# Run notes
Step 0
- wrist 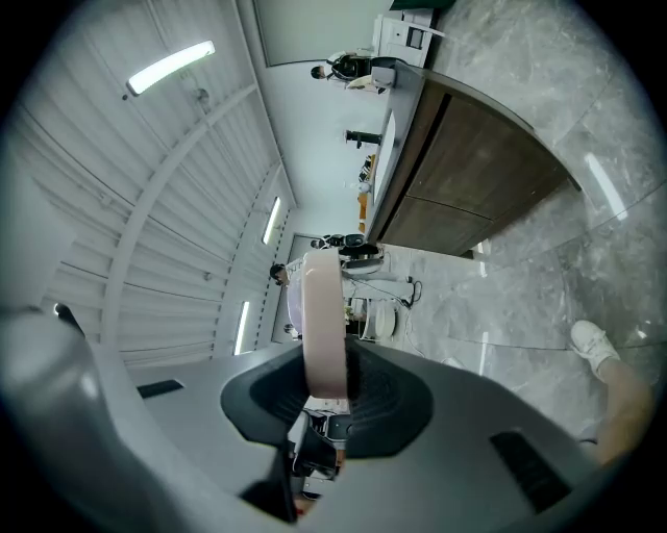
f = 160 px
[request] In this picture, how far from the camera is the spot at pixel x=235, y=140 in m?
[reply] 2.02 m
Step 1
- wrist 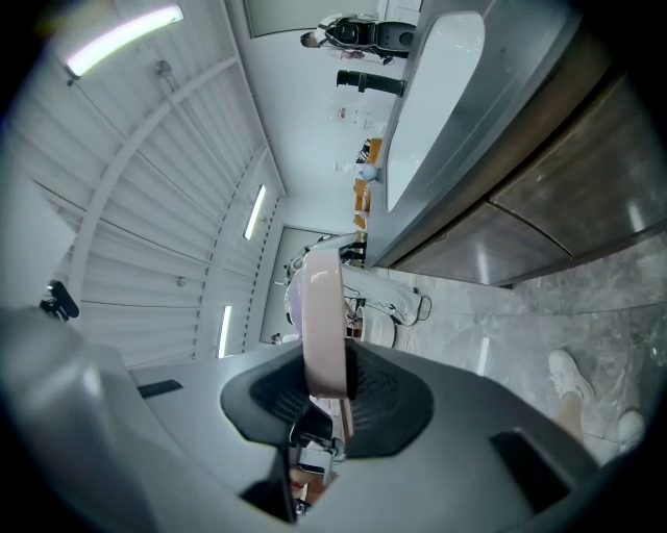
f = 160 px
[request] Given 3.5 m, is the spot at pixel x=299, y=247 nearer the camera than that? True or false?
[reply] false
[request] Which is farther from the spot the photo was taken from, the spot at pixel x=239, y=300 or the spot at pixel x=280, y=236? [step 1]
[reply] the spot at pixel x=280, y=236
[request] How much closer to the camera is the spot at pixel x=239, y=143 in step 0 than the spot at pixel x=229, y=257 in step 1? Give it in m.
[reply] 0.71 m
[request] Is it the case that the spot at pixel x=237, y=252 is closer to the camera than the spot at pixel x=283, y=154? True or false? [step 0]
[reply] true
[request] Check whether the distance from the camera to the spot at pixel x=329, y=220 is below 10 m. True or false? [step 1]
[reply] true
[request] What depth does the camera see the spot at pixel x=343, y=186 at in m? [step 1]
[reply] 4.18 m
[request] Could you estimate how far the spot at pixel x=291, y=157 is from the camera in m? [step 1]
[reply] 3.34 m
